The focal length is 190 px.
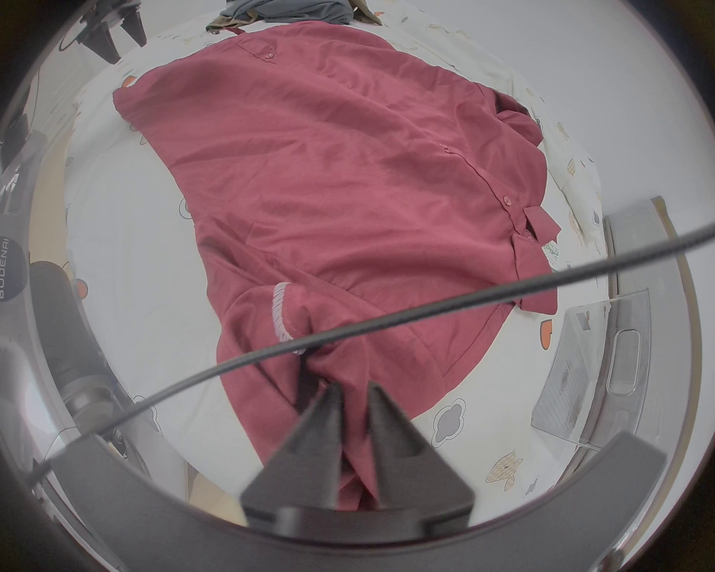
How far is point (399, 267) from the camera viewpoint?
0.13 metres

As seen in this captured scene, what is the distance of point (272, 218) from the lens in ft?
0.37

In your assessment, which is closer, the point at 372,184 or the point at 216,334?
the point at 216,334

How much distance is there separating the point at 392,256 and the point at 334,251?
0.130 feet

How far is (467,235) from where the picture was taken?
149 millimetres

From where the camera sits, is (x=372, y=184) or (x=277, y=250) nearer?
(x=277, y=250)

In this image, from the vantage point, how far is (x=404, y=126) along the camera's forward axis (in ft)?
0.49

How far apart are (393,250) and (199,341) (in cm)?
14.5

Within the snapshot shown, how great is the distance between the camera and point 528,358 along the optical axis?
0.17m

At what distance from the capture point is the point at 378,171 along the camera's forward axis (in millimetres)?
146

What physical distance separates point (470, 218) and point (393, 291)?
0.11 m

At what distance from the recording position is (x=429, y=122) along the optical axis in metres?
0.19

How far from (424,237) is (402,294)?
0.05 meters

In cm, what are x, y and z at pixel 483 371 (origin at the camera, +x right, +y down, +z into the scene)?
(12.0, 8.0, 15.4)

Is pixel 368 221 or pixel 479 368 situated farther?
pixel 479 368

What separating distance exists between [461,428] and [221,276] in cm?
23.0

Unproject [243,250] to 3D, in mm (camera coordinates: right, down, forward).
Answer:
(-70, -22, 109)

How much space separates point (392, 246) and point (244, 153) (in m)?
0.14

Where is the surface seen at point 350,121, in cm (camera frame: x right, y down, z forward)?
(-0.5, -15.1, 14.4)

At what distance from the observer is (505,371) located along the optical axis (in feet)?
0.53

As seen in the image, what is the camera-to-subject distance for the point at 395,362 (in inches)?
4.85
